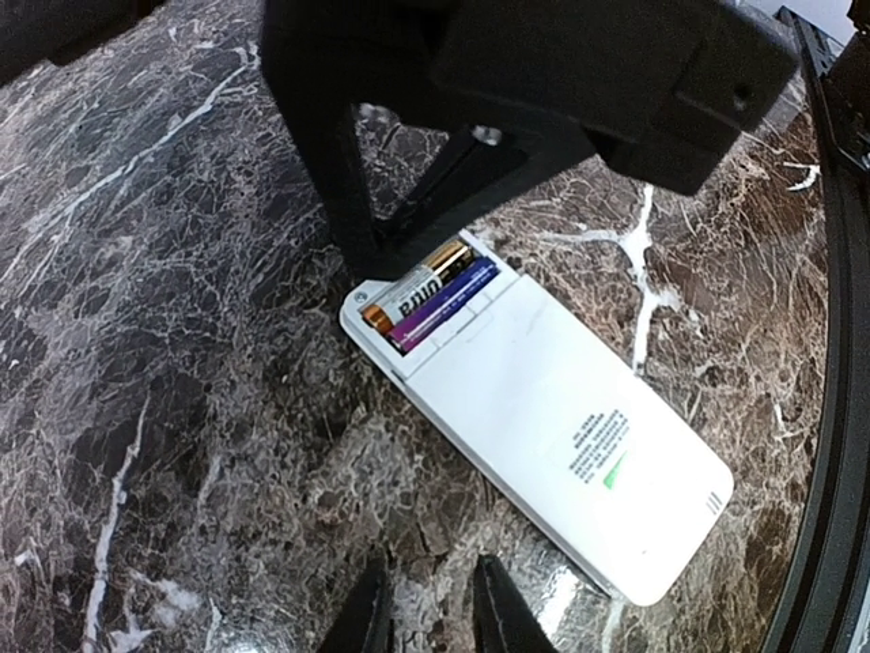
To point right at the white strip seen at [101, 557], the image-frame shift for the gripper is down.
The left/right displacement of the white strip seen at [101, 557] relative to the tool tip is 11 centimeters to the left.
